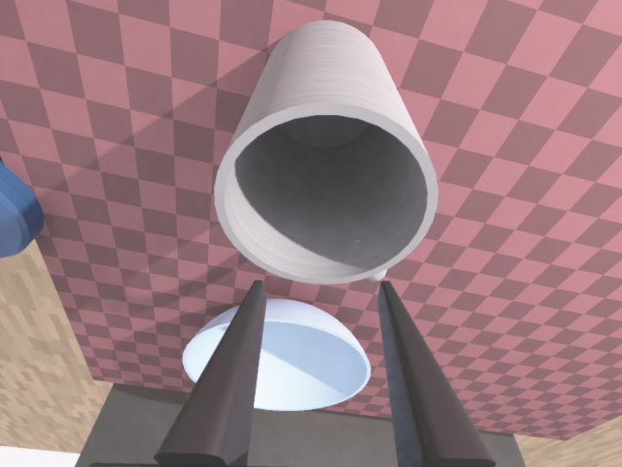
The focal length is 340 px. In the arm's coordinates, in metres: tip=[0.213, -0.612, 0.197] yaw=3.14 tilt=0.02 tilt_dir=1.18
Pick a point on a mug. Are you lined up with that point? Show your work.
Mug: at (326, 166)
Where the gripper would land: (322, 136)
Offset right in the picture ≈ 0.002 m
Offset up in the picture ≈ -0.007 m
Picture right, in the arm's axes = (cos(yaw), sin(yaw)) = (cos(3.14), sin(3.14)) = (-1.000, 0.002)
Picture up, in the arm's axes = (-sin(yaw), cos(yaw)) = (-0.002, -1.000)
Move = offset right × picture right + offset up × picture up = 0.002 × (-1.000, 0.002) + (-0.007) × (-0.002, -1.000) = (-0.002, 0.007) m
Target = tip + move = (0.213, -0.612) + (-0.002, 0.007) = (0.211, -0.605) m
Distance to move = √((-0.002)² + 0.007²) = 0.007 m
Lined up (within 0.02 m)? 0.007 < 0.02, so yes
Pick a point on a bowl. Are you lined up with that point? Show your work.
Bowl: at (293, 357)
Where the gripper would land: (322, 136)
Offset right in the picture ≈ -0.032 m
Offset up in the picture ≈ -0.245 m
Picture right, in the arm's axes = (cos(yaw), sin(yaw)) = (cos(3.14), sin(3.14)) = (-1.000, 0.002)
Picture up, in the arm's axes = (-sin(yaw), cos(yaw)) = (-0.002, -1.000)
Move = offset right × picture right + offset up × picture up = -0.032 × (-1.000, 0.002) + (-0.245) × (-0.002, -1.000) = (0.032, 0.245) m
Target = tip + move = (0.213, -0.612) + (0.032, 0.245) = (0.245, -0.367) m
Distance to move = √(0.032² + 0.245²) = 0.247 m
Lined up (within 0.02 m)? 0.247 ≥ 0.02, so no
